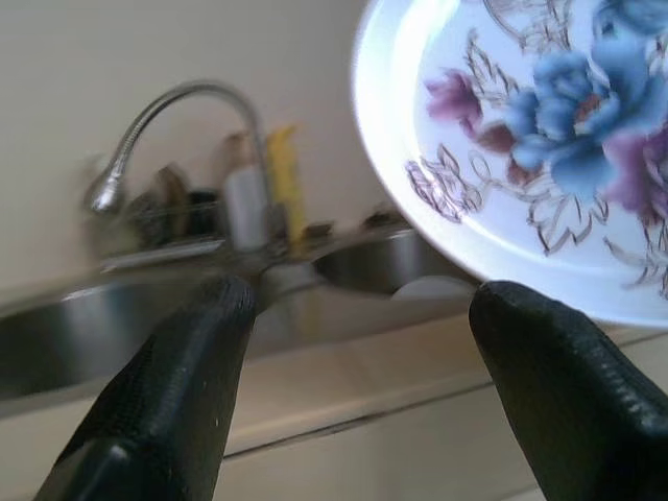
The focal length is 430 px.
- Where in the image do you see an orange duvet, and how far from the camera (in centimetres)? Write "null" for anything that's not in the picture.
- null
- the depth at the tap (centimetres)? Write "null" for anything that's not in the picture.
- 49.3 cm
- Tell me the distance from the viewpoint to point (x=464, y=158). Use centimetres.
- 18.9 cm
- Let me know the depth of point (x=254, y=175). Use centimetres.
- 67.3 cm
